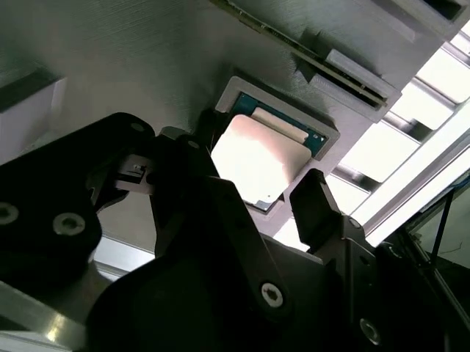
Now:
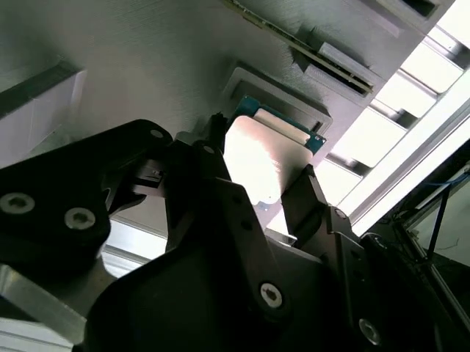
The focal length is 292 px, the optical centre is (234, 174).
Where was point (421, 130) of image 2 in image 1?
[436, 143]
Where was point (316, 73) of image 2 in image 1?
[323, 84]
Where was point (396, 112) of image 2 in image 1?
[408, 123]
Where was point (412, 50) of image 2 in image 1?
[429, 57]
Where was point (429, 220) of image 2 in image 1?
[433, 223]
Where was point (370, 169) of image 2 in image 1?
[379, 184]
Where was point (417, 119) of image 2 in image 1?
[432, 132]
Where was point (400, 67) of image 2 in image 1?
[415, 75]
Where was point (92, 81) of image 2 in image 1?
[73, 90]
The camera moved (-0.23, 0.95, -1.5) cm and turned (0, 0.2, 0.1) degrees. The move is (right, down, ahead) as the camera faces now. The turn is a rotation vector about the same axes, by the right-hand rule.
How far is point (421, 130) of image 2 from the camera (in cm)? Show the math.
Same point in image 1: (436, 143)
Lens distortion: small
Corrected for the turn = (436, 143) rotated by (0, -0.2, -0.1) degrees = (434, 143)
Disparity in x = 434 - 421 = 13 px
Pixels from centre = 434 - 234 = 200 px
Depth = (focal length * move right - pixels from centre * move ahead) / disparity = (292 * (-0.23) - 200 * (-1.5)) / 13 = (-67.16 - (-300)) / 13 = 232.84 / 13 = 17.9 cm
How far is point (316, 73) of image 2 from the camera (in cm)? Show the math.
Same point in image 1: (323, 84)
Lens distortion: small
Corrected for the turn = (323, 84) rotated by (0, -0.2, -0.1) degrees = (322, 84)
Disparity in y = 84 - 73 = 11 px
Pixels from centre = 84 - 174 = -90 px
Depth = (focal length * move down - pixels from centre * move ahead) / disparity = (292 * 0.95 - (-90) * (-1.5)) / 11 = (277.4 - 135) / 11 = 142.4 / 11 = 12.9 cm
